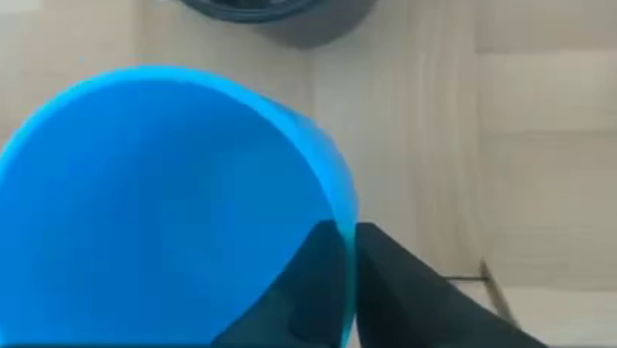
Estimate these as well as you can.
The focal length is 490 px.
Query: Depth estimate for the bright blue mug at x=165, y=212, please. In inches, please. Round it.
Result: The bright blue mug at x=165, y=212 sits about 6 inches away.
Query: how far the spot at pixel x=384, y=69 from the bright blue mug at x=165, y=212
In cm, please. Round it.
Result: It's about 16 centimetres.
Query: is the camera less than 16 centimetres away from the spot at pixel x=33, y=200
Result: Yes.
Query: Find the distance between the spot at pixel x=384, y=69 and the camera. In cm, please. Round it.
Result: The camera is 27 centimetres from the spot at pixel x=384, y=69.
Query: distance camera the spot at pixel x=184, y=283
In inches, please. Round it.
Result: Somewhere near 6 inches.
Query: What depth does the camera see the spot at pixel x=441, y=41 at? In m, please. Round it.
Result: I'd estimate 0.26 metres.
